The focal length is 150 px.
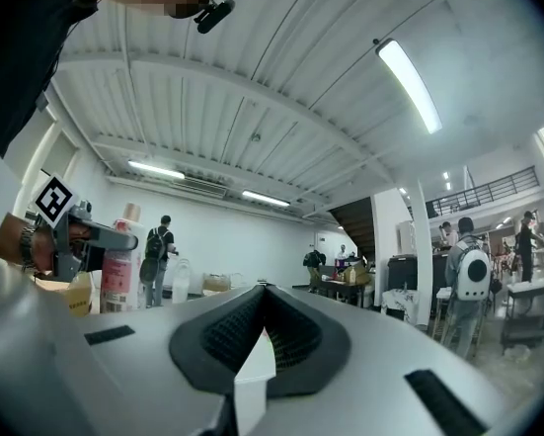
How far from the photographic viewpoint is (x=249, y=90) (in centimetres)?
115.1

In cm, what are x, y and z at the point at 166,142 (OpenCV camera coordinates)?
(-191.7, -133.0, 213.8)

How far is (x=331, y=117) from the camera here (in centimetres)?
159.5

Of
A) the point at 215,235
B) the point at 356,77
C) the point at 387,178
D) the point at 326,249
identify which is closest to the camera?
the point at 356,77

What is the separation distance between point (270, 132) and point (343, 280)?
3242 millimetres

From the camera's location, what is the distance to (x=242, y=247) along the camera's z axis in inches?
171.89

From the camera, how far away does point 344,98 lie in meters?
1.302

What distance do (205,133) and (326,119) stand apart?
5.902 ft

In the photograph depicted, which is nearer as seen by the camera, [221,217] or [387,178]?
[387,178]

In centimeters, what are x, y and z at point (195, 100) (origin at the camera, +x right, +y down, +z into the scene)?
(-96.5, -147.2, 142.0)

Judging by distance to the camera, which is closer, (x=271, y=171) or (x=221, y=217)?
(x=271, y=171)

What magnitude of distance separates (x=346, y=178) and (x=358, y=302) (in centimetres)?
272.4

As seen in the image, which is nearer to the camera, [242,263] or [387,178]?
[387,178]

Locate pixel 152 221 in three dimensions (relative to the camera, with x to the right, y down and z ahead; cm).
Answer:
(-311.3, 15.4, 325.8)

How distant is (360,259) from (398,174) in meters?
2.698

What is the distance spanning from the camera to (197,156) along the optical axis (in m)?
2.513

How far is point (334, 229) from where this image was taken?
645.5 cm

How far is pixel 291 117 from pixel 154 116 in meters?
2.024

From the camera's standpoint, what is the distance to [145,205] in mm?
3218

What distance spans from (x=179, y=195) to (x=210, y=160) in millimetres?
1475

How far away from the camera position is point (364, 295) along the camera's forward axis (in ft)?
8.722

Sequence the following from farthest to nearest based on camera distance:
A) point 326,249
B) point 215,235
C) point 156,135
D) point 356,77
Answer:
point 326,249 → point 215,235 → point 156,135 → point 356,77

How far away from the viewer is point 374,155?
1.849m
